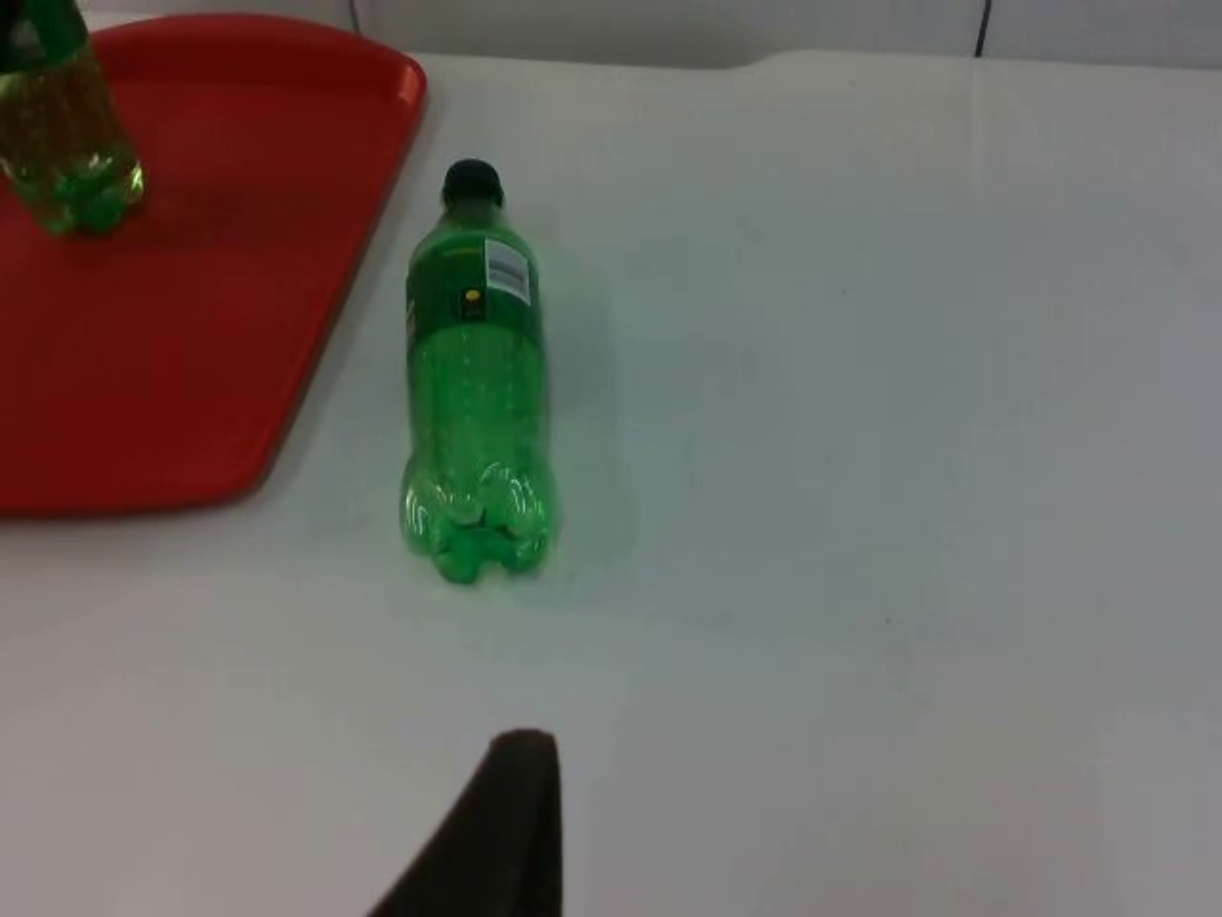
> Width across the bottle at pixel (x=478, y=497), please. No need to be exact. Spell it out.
Fifty-eight millimetres.
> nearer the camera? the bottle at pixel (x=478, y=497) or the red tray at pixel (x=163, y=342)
The bottle.
